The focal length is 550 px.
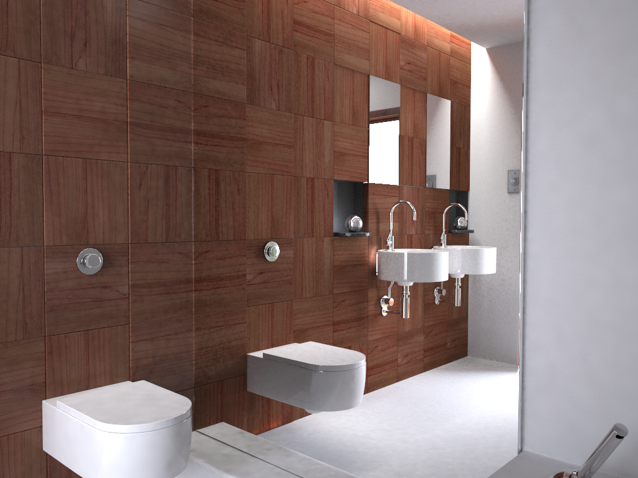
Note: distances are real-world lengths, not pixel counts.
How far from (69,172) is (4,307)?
514 mm

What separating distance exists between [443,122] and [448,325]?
0.57 meters

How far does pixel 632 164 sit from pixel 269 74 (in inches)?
49.6

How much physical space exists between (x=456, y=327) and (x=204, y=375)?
48.7 inches

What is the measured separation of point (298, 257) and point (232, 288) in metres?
0.40

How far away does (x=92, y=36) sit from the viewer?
2.04m

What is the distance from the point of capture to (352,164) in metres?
1.77

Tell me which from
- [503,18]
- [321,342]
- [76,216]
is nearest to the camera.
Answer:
[503,18]

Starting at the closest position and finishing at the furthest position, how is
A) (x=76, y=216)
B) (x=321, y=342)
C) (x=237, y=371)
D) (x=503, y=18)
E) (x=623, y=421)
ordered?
(x=623, y=421), (x=503, y=18), (x=321, y=342), (x=76, y=216), (x=237, y=371)

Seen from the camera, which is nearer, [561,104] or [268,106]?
[561,104]

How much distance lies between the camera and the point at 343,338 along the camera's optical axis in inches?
71.5

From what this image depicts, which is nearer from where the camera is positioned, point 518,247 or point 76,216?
point 518,247

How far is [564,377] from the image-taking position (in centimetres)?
136

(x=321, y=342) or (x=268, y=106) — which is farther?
(x=268, y=106)

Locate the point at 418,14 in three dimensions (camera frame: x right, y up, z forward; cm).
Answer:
(29, 65, 159)

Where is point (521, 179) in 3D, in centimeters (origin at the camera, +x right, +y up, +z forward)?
(51, 15, 140)

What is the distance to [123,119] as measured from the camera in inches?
84.0

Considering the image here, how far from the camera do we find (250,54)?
2.10 metres

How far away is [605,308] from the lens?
4.25 ft

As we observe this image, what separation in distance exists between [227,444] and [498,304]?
4.45 ft

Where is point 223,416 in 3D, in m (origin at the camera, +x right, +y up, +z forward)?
(-0.39, -0.73, 2.26)

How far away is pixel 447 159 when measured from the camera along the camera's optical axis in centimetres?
154

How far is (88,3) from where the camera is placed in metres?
2.02
